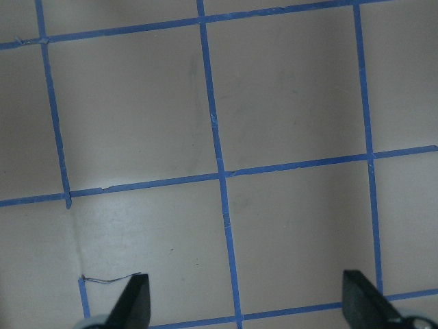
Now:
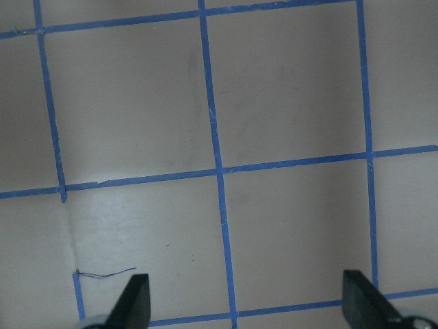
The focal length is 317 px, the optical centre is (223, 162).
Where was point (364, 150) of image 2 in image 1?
[365, 151]
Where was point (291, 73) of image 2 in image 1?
[291, 77]
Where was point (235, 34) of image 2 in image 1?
[234, 40]
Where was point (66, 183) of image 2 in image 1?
[71, 189]
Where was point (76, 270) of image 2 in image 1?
[82, 275]
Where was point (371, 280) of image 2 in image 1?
[375, 281]
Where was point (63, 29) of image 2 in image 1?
[66, 39]
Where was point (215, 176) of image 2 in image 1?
[217, 180]
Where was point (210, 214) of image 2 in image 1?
[213, 218]
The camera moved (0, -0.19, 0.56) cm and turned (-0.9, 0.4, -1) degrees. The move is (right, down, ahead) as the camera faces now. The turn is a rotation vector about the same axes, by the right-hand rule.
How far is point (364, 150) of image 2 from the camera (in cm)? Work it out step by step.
Same point in image 1: (365, 151)
Lens distortion: small
Without the rotation = (365, 151) rotated by (0.9, -0.4, 1) degrees = (363, 149)
Parallax in x = 363 - 364 = -1 px, too small to triangulate
Depth ≈ 50.0 cm
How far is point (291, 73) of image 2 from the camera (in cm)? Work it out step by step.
Same point in image 1: (291, 77)
Lens distortion: small
Without the rotation = (291, 77) rotated by (0.9, -0.4, 1) degrees = (290, 73)
Parallax in x = 290 - 291 = -1 px, too small to triangulate
Depth ≈ 48.4 cm
